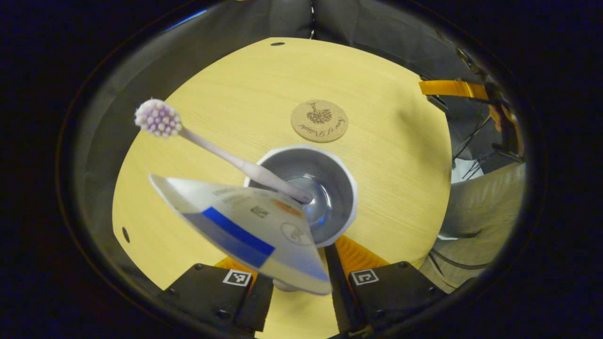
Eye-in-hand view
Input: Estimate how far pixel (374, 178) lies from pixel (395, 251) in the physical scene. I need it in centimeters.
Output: 13.7
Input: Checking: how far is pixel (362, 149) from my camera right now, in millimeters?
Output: 204
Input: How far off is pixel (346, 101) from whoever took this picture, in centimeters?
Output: 22.9
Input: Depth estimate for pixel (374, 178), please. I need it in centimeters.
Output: 19.1
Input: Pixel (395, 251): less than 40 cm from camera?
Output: Yes.
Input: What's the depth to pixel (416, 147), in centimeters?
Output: 20.4
